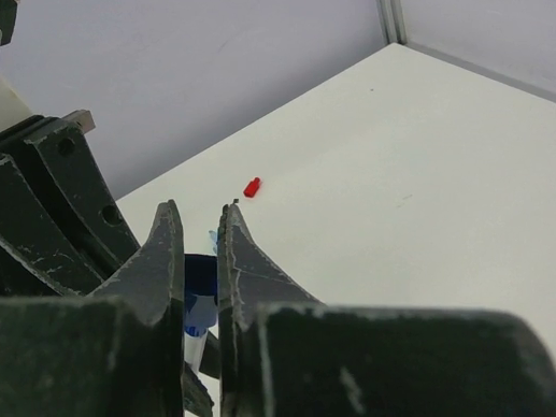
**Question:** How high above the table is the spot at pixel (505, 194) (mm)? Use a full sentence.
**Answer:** The spot at pixel (505, 194) is 0 mm above the table.

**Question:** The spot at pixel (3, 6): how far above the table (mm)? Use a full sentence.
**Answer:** The spot at pixel (3, 6) is 424 mm above the table.

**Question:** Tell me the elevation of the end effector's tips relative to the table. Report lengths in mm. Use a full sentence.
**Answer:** The tool tip's height over the table is 352 mm.

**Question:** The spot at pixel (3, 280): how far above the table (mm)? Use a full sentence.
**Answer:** Relative to the table, the height of the spot at pixel (3, 280) is 345 mm.

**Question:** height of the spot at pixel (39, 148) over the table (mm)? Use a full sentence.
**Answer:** Relative to the table, the height of the spot at pixel (39, 148) is 378 mm.

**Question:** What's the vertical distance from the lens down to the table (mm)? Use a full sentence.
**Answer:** The lens's height over the table is 447 mm.

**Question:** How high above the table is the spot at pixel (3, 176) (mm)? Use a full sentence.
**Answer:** The spot at pixel (3, 176) is 379 mm above the table.

